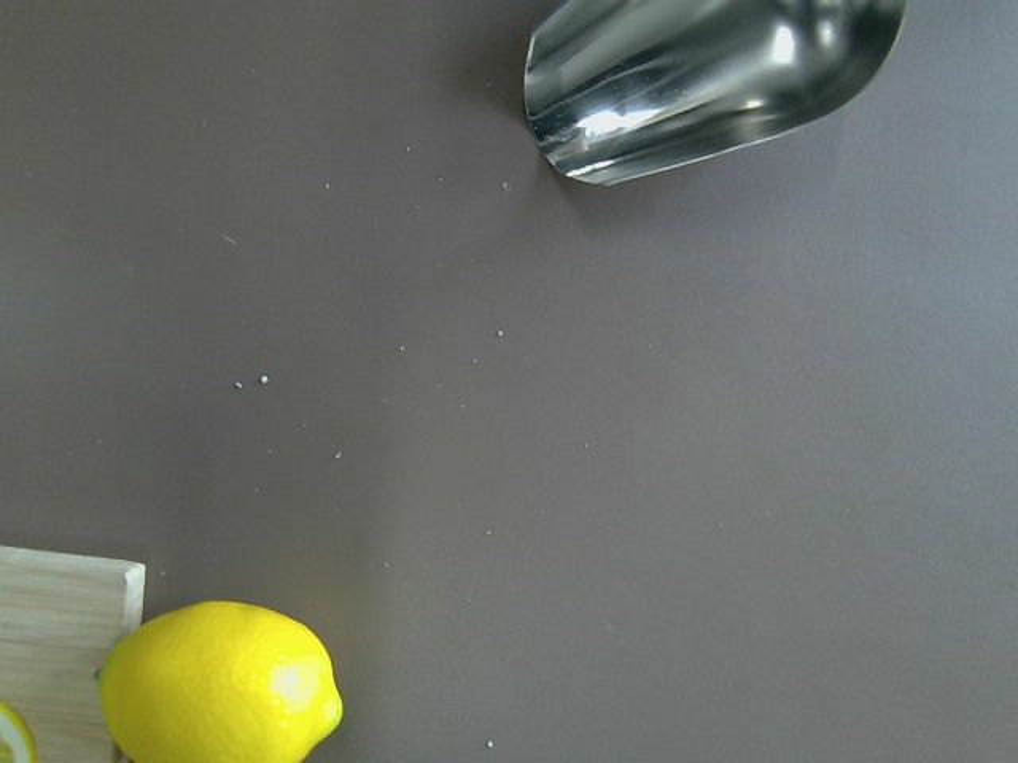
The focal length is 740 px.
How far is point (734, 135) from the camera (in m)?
0.302
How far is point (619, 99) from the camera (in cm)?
30.7
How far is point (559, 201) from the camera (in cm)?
32.3
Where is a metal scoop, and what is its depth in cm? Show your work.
Pixel: (700, 72)
Opposite edges: (524, 92), (859, 92)
Size in the image = 859 - 524 = 335 px
True size: about 13.4 cm
Depth = focal length * true size / size in the image = 740 * 13.4 / 335 = 29.6 cm
